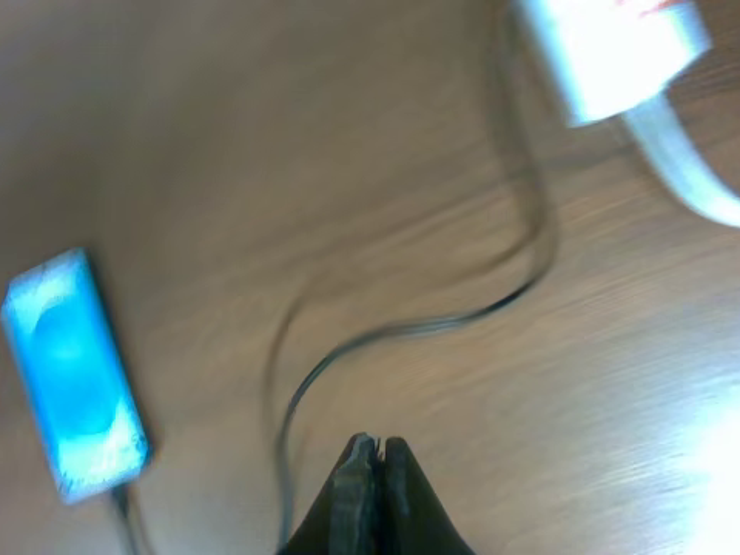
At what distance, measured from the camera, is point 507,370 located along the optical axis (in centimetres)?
31.0

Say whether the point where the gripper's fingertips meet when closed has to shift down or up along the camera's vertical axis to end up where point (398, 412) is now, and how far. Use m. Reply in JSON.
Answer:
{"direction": "down", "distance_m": 0.053}

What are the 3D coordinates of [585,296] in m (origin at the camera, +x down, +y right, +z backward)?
(0.012, 0.132, -0.303)

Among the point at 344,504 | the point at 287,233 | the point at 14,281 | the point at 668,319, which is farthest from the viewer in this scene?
the point at 14,281

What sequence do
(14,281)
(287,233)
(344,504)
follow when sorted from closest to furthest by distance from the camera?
(344,504)
(287,233)
(14,281)

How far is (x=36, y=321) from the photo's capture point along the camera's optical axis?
1.238 ft

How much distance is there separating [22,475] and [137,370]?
4.95 inches

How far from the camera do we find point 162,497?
0.354 metres

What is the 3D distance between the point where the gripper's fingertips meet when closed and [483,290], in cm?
23.3

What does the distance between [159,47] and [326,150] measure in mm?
156

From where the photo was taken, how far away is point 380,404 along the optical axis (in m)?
0.326

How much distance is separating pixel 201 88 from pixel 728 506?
434 millimetres

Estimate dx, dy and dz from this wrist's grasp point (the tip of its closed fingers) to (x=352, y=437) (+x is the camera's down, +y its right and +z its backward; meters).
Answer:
(0.067, -0.013, -0.225)

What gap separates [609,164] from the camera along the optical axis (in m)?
0.304

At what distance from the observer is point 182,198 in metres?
0.363

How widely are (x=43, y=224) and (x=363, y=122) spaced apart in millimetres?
259

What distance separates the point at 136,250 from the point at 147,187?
4.7 cm

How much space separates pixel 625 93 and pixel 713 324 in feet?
0.476

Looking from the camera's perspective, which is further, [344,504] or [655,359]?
[655,359]

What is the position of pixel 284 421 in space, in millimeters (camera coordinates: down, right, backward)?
(97, -57, -338)

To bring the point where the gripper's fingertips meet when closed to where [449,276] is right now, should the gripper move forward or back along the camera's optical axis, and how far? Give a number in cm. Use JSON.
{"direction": "forward", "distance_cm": 22.6}

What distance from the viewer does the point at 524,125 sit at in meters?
0.316

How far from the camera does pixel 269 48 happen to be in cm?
35.5

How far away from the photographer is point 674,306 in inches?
11.51

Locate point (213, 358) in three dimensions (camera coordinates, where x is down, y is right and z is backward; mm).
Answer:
(56, -109, -351)

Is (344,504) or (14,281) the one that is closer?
(344,504)
